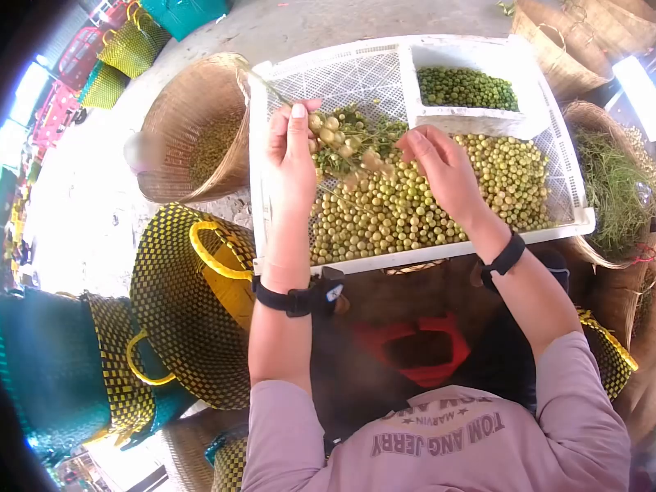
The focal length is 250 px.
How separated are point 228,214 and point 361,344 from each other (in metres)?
0.867

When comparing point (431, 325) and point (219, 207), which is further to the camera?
point (219, 207)

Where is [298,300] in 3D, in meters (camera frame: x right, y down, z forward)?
(-0.036, 0.063, 0.288)

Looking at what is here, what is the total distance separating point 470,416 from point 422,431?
0.194 ft

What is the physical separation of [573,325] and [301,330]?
1.191 feet

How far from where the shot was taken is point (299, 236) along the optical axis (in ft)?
0.888

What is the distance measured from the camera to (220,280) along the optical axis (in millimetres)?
1104

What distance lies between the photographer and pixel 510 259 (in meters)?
0.228

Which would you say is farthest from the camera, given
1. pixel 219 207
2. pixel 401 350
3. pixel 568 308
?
pixel 219 207

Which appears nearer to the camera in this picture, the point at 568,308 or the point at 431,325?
the point at 568,308

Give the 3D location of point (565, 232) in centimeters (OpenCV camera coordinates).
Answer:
(53.6, -4.0, 38.3)

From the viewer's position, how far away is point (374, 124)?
0.544 meters

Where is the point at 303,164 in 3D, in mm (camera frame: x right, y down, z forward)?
(-26, -80, 240)

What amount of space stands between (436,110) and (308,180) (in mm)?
329

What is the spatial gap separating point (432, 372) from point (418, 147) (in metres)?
0.512

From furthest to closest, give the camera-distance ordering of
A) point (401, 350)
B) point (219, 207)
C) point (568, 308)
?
point (219, 207), point (401, 350), point (568, 308)

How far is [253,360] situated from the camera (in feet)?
0.991

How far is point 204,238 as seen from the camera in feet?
3.399

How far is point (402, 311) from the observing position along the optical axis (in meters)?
0.853

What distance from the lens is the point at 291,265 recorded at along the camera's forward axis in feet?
0.911

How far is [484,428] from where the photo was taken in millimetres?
174

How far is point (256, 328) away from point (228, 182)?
623 millimetres
